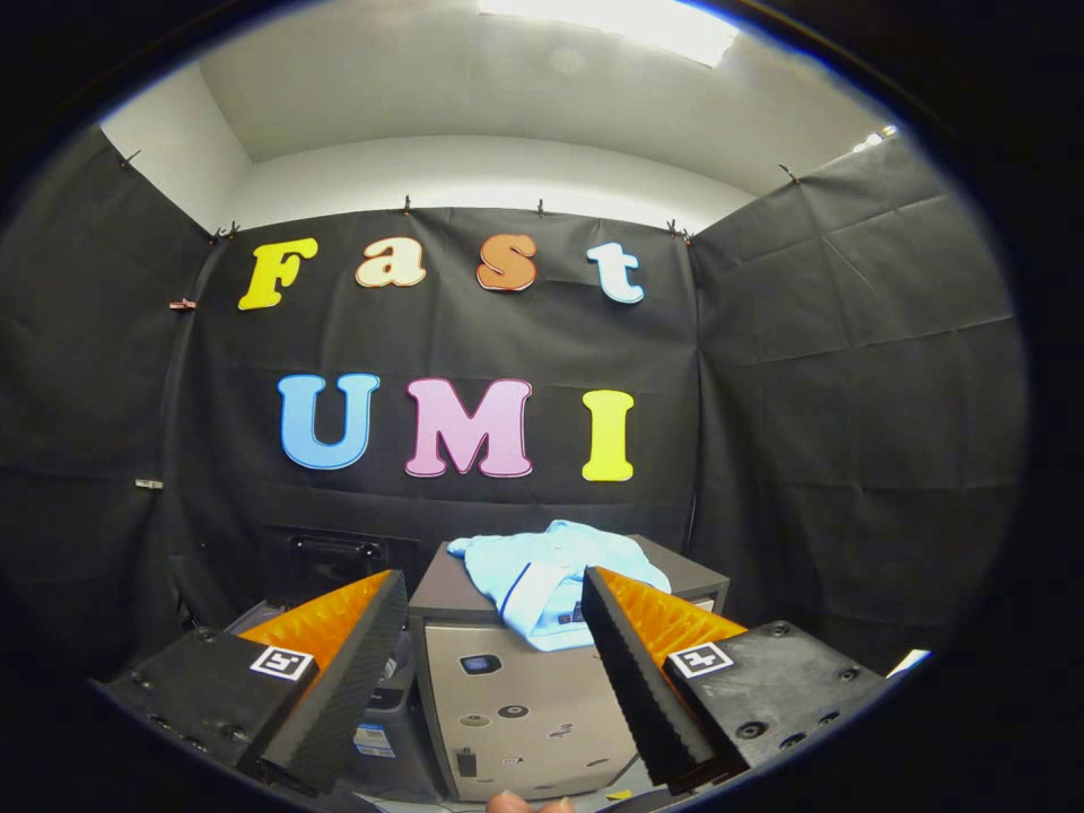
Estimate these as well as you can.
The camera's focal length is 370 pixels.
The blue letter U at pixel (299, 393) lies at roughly 99 cm from the camera.
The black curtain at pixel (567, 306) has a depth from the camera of 112 cm.
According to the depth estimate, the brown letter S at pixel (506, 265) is 112 cm from the camera.
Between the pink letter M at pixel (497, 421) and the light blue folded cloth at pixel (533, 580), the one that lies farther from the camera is the pink letter M.
